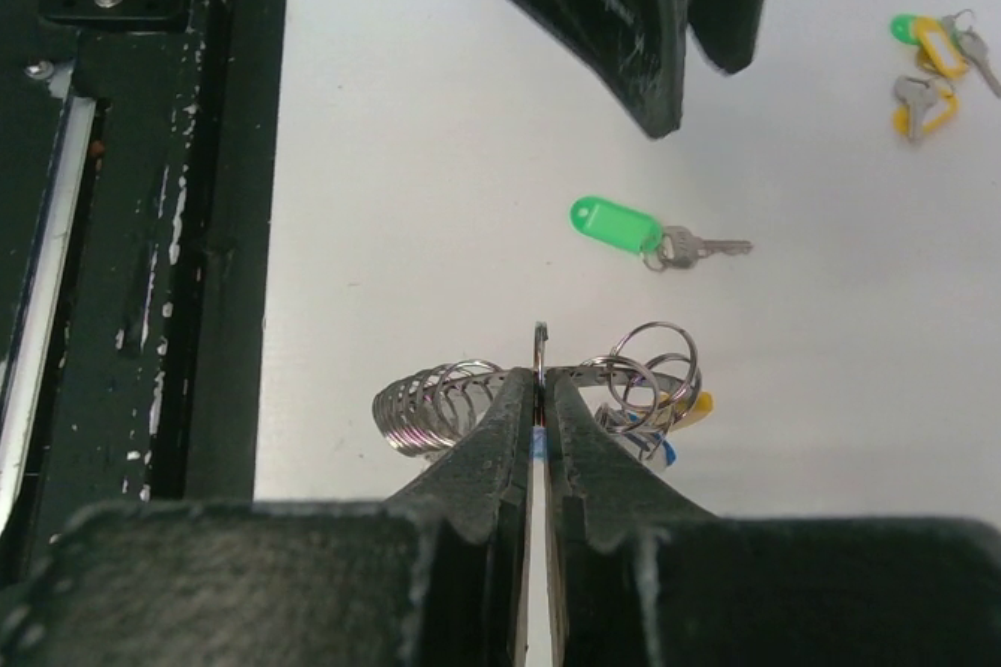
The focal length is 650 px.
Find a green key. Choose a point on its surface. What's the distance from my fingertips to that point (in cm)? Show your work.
Where the fingertips would meet: pixel (538, 382), depth ≈ 14.9 cm
Green key: pixel (608, 222), depth ≈ 33.1 cm
Ahead = object depth - fingertip depth = 33.1 - 14.9 = 18.2 cm
Right of the fingertips ≈ 3.4 cm
Down from the fingertips ≈ -6.2 cm
Straight-line distance = √(ahead² + right² + down²) = √(18.2² + 3.4² + (-6.2)²) = 19.5 cm
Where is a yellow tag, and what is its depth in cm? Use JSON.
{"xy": [930, 32], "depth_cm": 41.3}
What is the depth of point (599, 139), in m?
0.356
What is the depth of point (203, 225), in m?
0.315
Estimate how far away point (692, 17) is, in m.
0.214
